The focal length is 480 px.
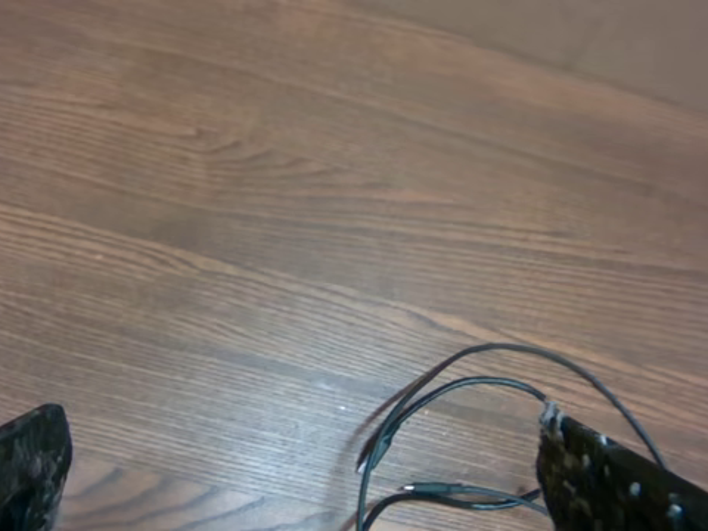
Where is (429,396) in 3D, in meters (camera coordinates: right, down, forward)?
(0.057, 0.100, 0.372)

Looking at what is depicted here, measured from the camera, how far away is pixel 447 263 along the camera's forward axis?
43.5 cm

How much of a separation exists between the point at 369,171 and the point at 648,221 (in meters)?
0.308

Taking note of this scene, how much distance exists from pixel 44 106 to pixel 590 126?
0.575 meters

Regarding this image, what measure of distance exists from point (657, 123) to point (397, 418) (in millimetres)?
517

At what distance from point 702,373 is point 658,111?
1.136 feet

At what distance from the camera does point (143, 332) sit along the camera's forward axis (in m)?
0.333

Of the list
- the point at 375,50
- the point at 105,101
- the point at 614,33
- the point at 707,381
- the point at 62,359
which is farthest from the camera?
the point at 614,33

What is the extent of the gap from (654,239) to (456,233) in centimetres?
22.7

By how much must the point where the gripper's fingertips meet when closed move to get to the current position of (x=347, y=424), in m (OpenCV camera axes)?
(0.004, 0.080, 0.251)

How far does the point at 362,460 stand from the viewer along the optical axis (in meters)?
0.337

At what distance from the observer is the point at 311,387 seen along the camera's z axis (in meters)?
0.350

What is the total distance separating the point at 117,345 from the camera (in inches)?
12.73

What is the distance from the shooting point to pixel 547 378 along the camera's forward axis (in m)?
0.411

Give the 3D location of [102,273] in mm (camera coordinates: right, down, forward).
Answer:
(-188, 6, 342)

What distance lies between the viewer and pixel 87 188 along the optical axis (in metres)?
0.369

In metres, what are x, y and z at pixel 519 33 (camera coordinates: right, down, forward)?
(0.197, -0.278, 0.589)

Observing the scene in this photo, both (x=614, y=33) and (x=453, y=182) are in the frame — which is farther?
(x=614, y=33)

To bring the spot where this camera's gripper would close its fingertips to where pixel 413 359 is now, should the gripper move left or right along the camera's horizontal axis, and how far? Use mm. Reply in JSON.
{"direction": "right", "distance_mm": 55}

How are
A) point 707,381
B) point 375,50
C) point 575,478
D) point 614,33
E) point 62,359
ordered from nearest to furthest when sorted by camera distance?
point 575,478 < point 62,359 < point 707,381 < point 375,50 < point 614,33

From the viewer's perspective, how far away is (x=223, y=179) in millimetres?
409

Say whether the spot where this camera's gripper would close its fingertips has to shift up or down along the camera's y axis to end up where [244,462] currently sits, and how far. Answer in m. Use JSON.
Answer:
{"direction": "down", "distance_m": 0.098}

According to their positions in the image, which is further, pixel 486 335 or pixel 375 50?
pixel 375 50

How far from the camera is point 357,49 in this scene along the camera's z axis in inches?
21.04

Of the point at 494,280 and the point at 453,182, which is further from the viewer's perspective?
the point at 453,182

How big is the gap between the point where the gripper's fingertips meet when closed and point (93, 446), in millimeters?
266

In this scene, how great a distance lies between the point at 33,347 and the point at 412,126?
393mm
